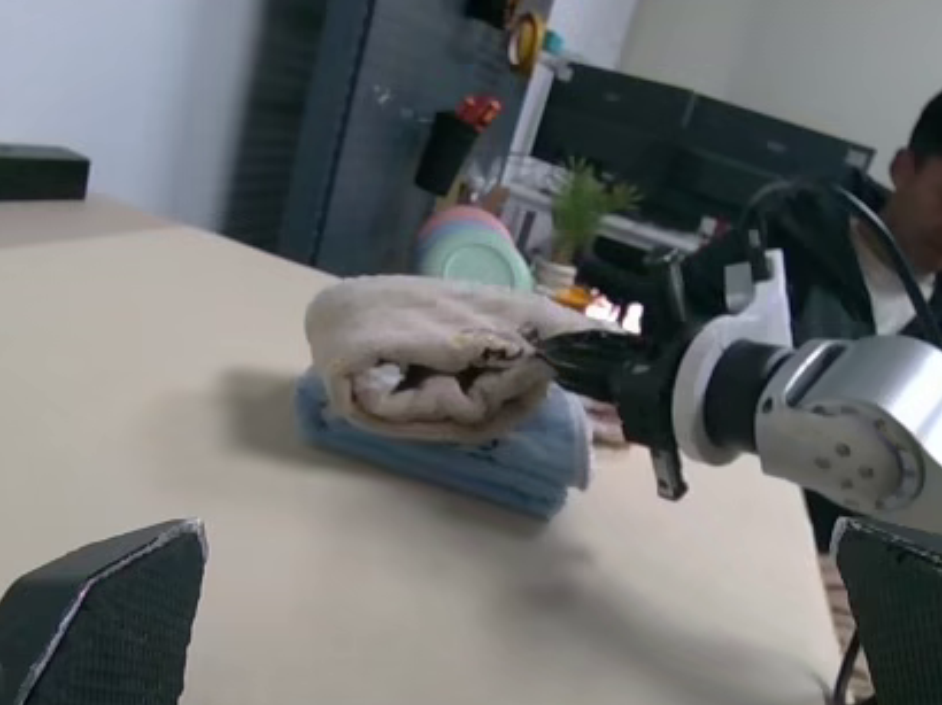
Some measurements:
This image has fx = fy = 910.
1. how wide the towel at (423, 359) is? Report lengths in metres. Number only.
0.121
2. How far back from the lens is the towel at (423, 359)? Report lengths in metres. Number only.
0.440
